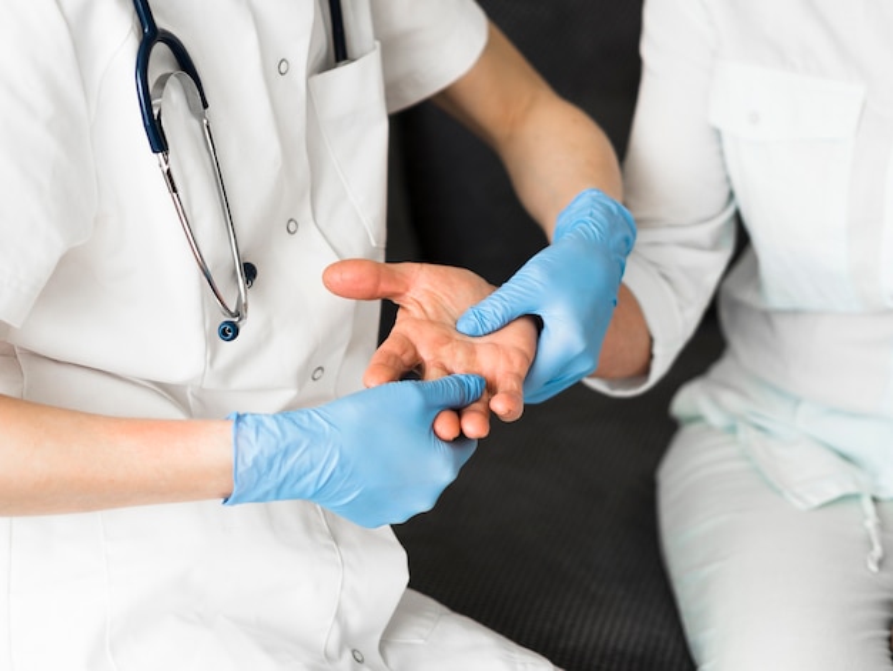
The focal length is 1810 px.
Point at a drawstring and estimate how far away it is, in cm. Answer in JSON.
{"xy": [872, 533], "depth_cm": 128.8}
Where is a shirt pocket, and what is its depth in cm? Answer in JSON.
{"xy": [791, 176], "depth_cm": 131.3}
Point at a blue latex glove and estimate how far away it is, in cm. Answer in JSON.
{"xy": [355, 450], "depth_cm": 103.2}
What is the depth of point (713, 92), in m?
1.327
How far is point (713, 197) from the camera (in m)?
1.374
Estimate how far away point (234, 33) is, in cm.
108.6
